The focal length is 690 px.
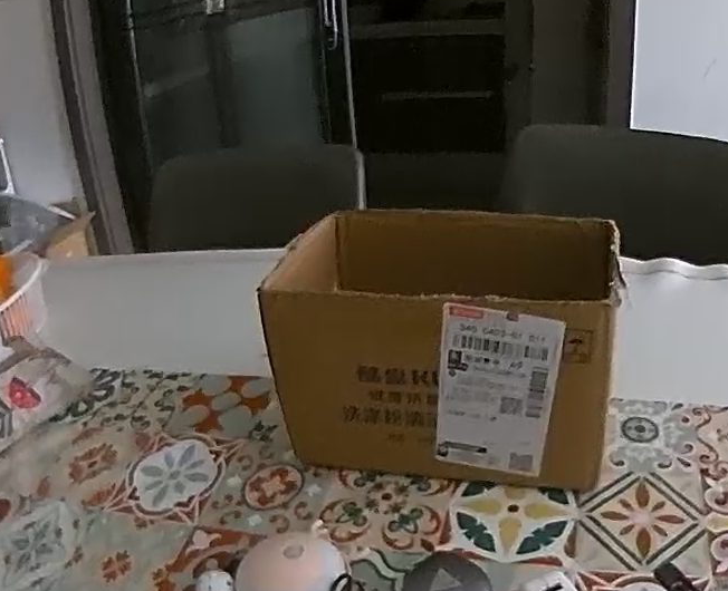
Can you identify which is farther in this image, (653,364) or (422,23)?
(422,23)

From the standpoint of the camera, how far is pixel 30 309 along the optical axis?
0.805 metres

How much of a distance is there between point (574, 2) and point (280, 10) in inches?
29.62

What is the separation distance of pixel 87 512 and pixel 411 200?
9.315 feet

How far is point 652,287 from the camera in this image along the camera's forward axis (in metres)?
0.717

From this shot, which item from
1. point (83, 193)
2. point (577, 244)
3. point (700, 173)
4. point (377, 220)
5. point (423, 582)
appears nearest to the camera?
point (423, 582)

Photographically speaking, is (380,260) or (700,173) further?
(700,173)

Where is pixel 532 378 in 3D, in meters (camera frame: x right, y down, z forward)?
(0.104, 0.051, 0.418)

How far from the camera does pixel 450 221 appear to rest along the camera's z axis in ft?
1.766

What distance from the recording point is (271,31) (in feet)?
5.831

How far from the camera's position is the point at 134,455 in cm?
56.9

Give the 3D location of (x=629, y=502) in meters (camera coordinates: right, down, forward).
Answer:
(0.183, 0.142, 0.436)

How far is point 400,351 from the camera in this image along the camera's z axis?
440mm

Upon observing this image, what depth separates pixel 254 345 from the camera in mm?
708

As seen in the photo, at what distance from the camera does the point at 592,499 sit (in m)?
0.445

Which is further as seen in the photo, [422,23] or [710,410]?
[422,23]

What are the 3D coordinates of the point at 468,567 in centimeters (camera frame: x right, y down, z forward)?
(5.9, 15.9, 37.9)

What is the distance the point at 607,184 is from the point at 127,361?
67.4 cm

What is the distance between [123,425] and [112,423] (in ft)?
0.052

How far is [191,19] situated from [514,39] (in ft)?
2.915

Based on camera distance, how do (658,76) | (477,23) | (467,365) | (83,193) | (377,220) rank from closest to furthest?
(467,365) < (377,220) < (658,76) < (83,193) < (477,23)

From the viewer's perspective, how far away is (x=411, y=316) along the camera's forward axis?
424mm

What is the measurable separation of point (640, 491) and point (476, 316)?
0.181 metres
